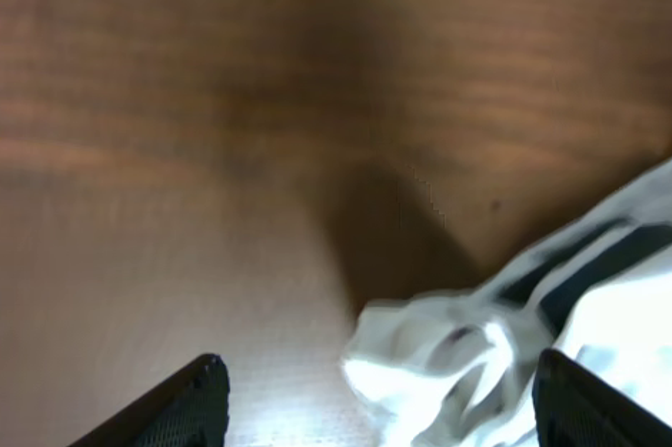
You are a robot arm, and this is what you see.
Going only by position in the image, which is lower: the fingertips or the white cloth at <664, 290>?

the fingertips

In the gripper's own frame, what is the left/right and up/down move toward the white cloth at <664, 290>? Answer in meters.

right 0.106 m, down 0.026 m

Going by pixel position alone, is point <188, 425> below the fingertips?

yes

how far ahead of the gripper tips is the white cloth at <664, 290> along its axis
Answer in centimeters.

6.5 cm

